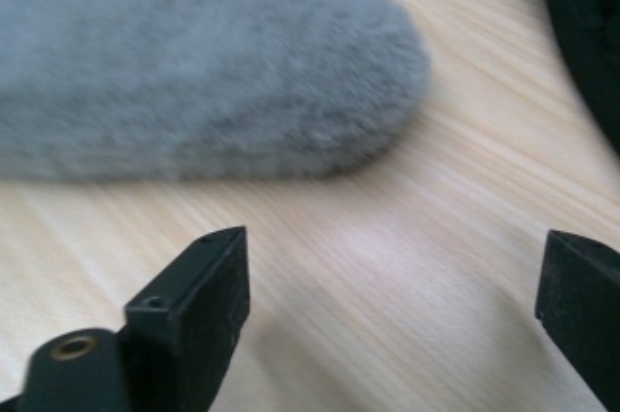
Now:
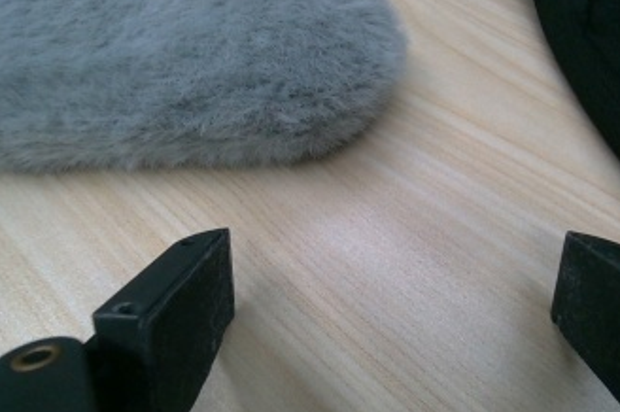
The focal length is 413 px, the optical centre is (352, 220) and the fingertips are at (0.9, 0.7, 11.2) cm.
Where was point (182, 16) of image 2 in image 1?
[225, 41]
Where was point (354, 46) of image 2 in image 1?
[383, 69]
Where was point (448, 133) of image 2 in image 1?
[468, 147]
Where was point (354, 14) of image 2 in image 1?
[382, 37]
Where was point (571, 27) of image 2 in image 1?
[586, 44]
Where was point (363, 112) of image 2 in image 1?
[390, 129]
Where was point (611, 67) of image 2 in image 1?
out of view
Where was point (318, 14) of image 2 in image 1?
[350, 38]
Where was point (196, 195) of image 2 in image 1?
[231, 205]
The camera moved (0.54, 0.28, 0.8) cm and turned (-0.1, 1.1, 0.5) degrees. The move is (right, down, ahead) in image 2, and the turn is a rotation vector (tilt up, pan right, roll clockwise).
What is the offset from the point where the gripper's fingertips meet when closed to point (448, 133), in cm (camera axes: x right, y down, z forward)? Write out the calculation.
In image 1: (468, 147)
Lens distortion: small
With the camera's turn undone = (468, 147) rotated by (0.1, -1.1, -0.5) degrees = (459, 146)
Shift in y = 146 − 133 = 13 px
Pixels from centre = 146 − 220 = -74 px
Depth = (focal length × move down − pixels from centre × move ahead) / shift = (413 × 0.28 − (-74) × 0.8) / 13 = (115.64 − (-59.2)) / 13 = 174.84 / 13 = 13.4 cm
Right of the camera = (x − centre x) × depth / focal length = (448 − 352) × 13.4 / 413 = 3.1 cm
Down from the camera = (y − centre y) × depth / focal length = (133 − 220) × 13.4 / 413 = -2.8 cm
Offset = (right, down, depth) − fingertips = (3.1, -2.8, 13.4) − (0.9, 0.7, 11.2) = (2.2, -3.5, 2.2) cm
Between the fingers? no
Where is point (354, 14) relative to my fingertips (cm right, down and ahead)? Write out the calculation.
In image 1: (382, 37)
Lens distortion: small, but the point shifts too little to triangulate reliably
Depth by eye ≈ 11.6 cm
Right of the camera = (x − centre x) × depth / focal length = (354 − 352) × 11.6 / 413 = 0.1 cm
Down from the camera = (y − centre y) × depth / focal length = (14 − 220) × 11.6 / 413 = -5.8 cm
Offset = (right, down, depth) − fingertips = (0.1, -5.8, 11.6) − (0.9, 0.7, 11.2) = (-0.8, -6.5, 0.4) cm
Between the fingers? no
